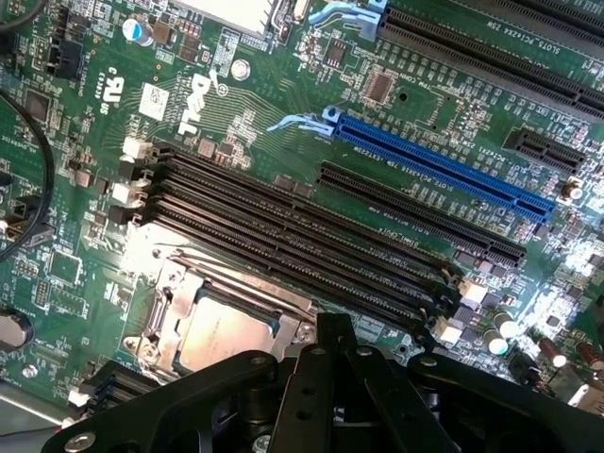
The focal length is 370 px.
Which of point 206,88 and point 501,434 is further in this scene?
point 206,88

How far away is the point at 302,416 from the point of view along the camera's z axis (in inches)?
3.16

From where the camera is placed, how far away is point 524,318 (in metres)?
0.165

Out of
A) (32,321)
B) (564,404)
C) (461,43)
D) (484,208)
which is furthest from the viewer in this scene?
(32,321)

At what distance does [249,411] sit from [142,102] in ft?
0.443

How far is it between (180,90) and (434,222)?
4.78 inches

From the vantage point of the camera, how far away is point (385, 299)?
0.547 ft

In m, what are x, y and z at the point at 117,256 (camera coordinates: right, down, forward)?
(-0.092, 0.013, 0.185)

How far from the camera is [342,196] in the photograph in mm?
162

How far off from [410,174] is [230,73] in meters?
0.086

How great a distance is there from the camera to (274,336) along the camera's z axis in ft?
0.581

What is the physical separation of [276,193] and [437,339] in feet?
0.308

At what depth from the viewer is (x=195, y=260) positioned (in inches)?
6.98

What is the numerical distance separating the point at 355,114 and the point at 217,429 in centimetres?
12.2

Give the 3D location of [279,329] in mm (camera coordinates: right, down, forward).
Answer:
(-10, 47, 176)

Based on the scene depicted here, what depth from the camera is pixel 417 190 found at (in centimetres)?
15.7

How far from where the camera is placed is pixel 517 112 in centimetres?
14.4

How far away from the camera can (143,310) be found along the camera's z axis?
7.54 inches

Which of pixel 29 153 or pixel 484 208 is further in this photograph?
pixel 29 153

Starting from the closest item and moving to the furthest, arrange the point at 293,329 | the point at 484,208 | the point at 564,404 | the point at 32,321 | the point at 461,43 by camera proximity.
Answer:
1. the point at 564,404
2. the point at 461,43
3. the point at 484,208
4. the point at 293,329
5. the point at 32,321

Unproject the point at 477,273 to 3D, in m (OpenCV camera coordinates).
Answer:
(0.077, 0.019, 0.163)

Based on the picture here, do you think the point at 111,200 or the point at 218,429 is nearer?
the point at 218,429

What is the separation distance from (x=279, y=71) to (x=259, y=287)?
9.6 cm
